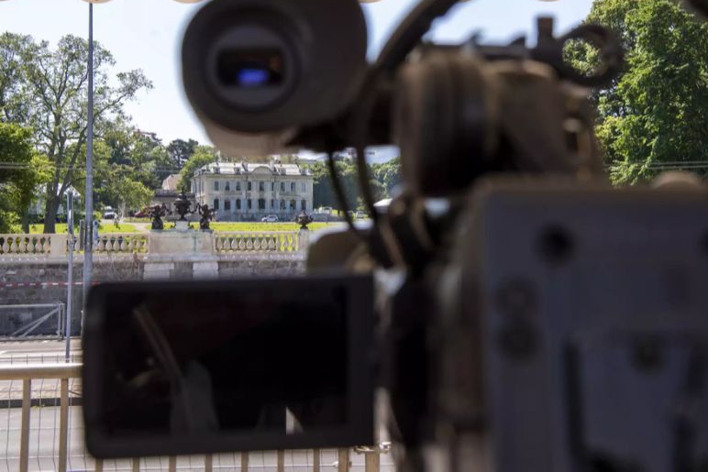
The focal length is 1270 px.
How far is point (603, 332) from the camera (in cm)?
42.7
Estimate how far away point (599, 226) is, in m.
0.427
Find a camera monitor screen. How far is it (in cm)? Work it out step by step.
Location: (226, 367)
Edges: (83, 375), (372, 353)
Size in pixels = sqrt((372 - 83)^2 + (375 - 353)^2) = 290 px
Physical size: about 10.0 cm
Distance = focal length * physical size / size in pixels = 1270 * 10.0 / 290 = 43.8 cm
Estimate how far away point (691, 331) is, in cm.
42.7
